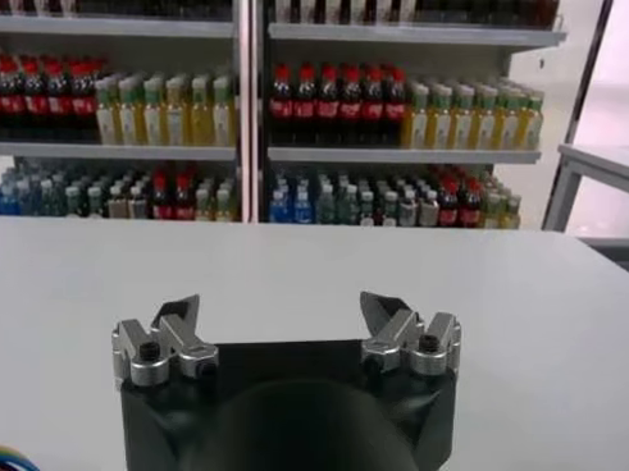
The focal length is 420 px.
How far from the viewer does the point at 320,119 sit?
133.5cm

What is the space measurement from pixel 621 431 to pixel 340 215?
116.6 centimetres

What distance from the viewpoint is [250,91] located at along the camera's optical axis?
116.6cm

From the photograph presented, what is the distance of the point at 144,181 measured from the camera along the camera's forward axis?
1.436 metres

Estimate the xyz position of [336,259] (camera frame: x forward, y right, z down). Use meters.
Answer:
(0.493, 0.024, 0.028)

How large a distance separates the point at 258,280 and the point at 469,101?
1.133 m

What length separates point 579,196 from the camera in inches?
83.41

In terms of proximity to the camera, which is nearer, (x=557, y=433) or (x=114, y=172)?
(x=557, y=433)

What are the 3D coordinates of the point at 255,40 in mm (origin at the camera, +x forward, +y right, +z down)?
(1128, -161, -529)

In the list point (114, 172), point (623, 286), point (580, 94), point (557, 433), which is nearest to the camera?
point (557, 433)

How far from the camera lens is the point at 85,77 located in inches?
48.96

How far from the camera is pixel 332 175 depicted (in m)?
1.577

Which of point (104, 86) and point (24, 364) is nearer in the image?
point (24, 364)

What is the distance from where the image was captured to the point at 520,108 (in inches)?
52.99

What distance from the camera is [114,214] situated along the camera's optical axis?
4.482 feet

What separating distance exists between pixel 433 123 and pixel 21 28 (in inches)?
49.51

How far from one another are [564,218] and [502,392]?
3.676 ft

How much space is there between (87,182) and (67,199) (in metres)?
0.112

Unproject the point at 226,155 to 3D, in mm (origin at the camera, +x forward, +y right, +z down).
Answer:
(1327, -284, -255)

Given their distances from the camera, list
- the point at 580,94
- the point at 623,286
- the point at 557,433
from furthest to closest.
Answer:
the point at 580,94
the point at 623,286
the point at 557,433

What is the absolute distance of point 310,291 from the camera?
0.424 meters

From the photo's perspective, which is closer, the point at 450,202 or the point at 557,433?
the point at 557,433

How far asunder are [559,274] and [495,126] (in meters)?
1.000
